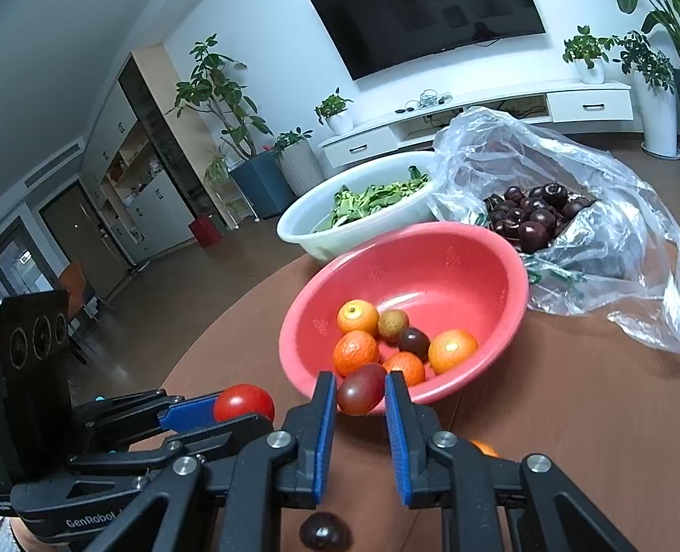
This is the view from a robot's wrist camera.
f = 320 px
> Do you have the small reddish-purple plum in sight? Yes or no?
yes
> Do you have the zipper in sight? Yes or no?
no
